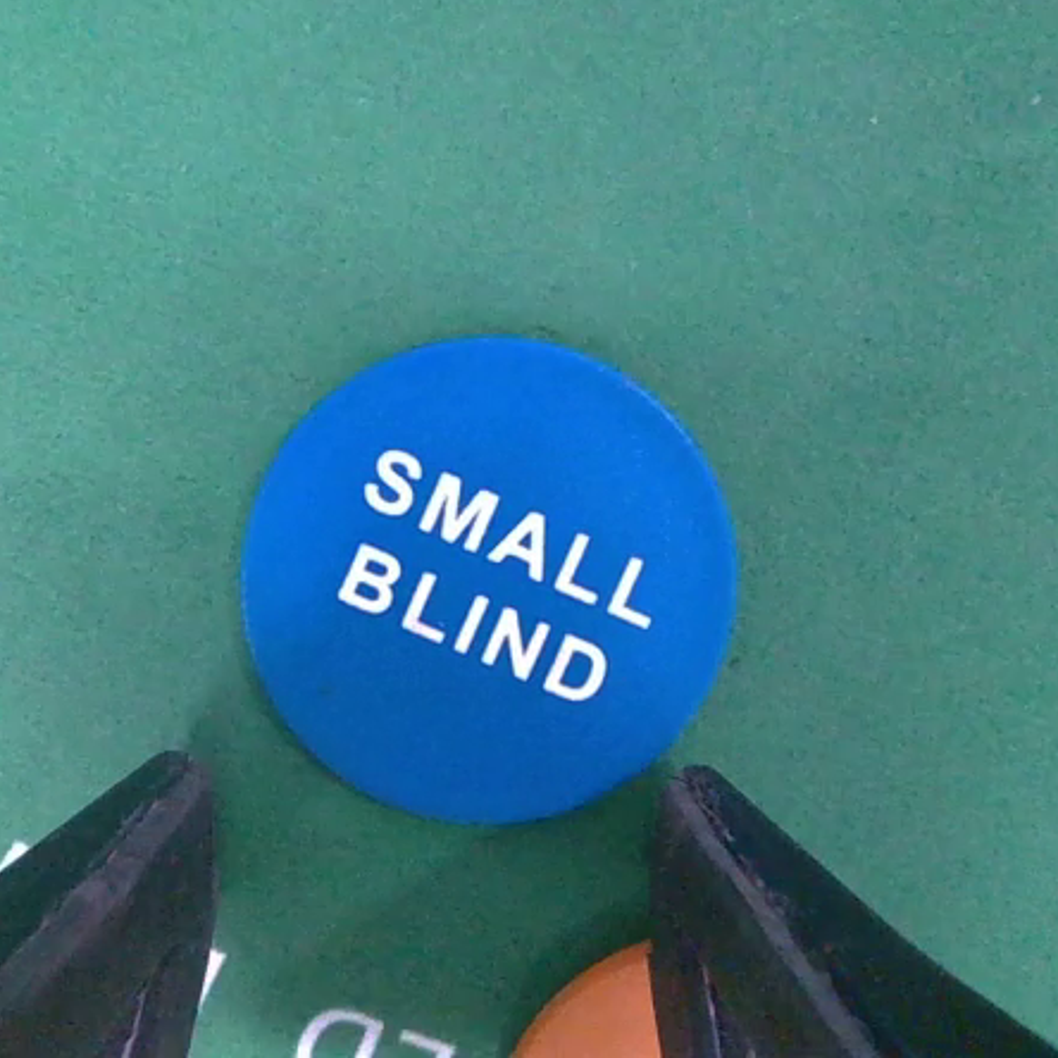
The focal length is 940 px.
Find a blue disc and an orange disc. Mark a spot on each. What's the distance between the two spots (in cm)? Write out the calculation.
Blue disc: at (487, 570), depth ~ 9.1 cm
Orange disc: at (599, 1016), depth ~ 9.6 cm
Difference in the image plane ~ 4.8 cm
Depth difference = 9.6 - 9.1 = 0.5 cm
Straight-line distance = sqrt(difference in the image plane**2 + depth difference**2) = sqrt(4.8**2 + 0.5**2) = 4.8 cm
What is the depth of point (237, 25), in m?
0.093
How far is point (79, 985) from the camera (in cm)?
6.3
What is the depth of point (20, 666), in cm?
9.7
